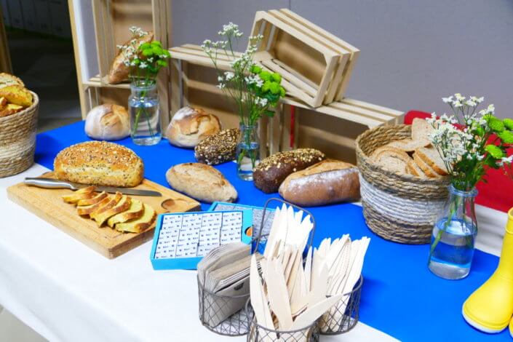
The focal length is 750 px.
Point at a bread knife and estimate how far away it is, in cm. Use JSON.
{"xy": [78, 185], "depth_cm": 155.0}
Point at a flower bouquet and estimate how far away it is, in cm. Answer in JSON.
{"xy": [245, 91], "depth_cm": 173.6}
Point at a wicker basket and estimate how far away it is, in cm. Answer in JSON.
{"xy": [397, 193], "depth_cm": 135.7}
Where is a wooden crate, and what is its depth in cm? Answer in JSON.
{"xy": [304, 56], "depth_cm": 167.0}
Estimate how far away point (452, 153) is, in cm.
124.9
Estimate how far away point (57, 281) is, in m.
1.326
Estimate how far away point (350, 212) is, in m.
1.540
